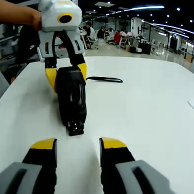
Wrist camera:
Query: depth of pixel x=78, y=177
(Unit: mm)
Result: ~105 mm
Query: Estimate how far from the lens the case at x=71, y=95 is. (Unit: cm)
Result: ~15.1 cm
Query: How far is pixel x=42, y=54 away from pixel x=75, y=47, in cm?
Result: ~6.9 cm
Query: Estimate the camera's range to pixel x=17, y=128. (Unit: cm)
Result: ~14.8 cm
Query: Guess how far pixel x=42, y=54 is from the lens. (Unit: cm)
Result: ~16.7 cm
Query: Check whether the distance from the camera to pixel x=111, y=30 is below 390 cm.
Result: No
